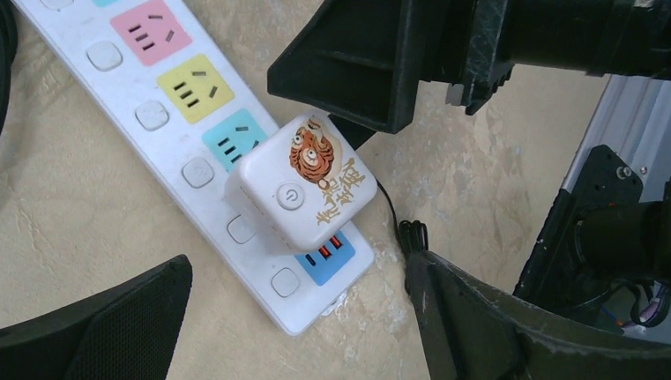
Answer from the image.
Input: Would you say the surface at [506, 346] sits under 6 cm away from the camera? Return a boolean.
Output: false
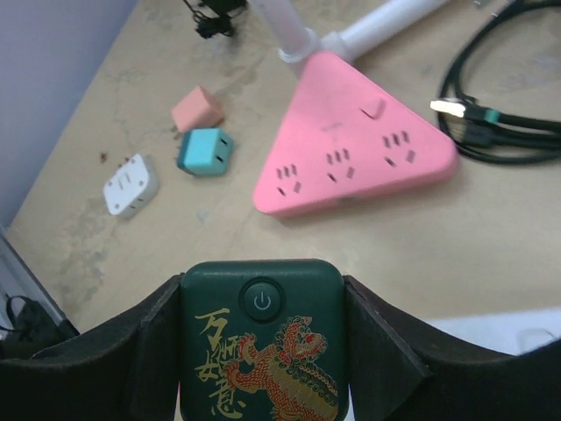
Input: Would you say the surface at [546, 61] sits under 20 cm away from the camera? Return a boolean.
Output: false
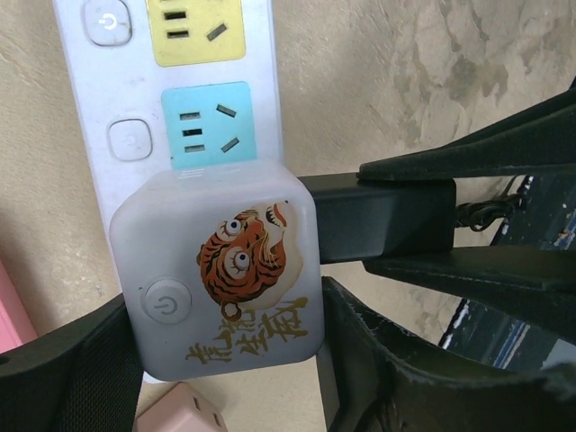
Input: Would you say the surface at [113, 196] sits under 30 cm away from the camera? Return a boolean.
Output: true
